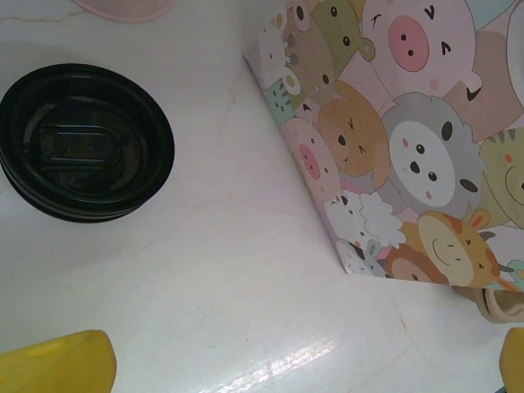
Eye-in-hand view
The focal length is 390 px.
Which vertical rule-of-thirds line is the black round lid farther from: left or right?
Right
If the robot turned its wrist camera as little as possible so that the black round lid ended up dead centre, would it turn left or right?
Left
